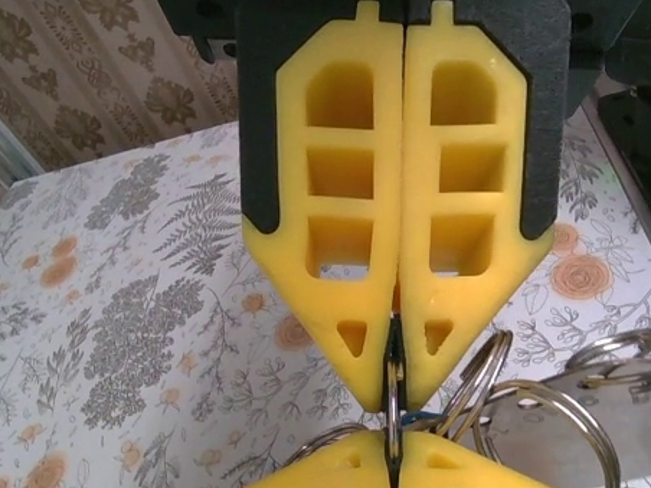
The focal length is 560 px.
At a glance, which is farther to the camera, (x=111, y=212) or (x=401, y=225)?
(x=111, y=212)

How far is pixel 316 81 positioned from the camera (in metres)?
0.089

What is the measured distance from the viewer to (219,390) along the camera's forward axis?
1.332 feet

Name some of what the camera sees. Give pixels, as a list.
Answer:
- keyring (530, 392)

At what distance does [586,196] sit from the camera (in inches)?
16.20

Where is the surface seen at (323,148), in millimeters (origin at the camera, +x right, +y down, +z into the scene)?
(0, -15, 90)

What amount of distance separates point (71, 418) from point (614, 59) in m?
0.460

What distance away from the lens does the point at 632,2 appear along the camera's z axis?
112 mm

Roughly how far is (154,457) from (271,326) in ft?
0.391

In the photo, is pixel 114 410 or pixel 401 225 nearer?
pixel 401 225

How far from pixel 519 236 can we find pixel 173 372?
389mm

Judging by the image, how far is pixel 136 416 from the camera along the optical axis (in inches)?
16.41

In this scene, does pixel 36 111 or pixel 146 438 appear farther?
pixel 36 111

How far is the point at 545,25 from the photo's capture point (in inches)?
3.37

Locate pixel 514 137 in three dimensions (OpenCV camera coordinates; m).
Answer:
(0.030, -0.017, 0.087)

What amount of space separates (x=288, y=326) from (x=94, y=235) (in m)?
0.302

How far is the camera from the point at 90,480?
1.283ft

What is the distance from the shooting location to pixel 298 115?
0.293ft
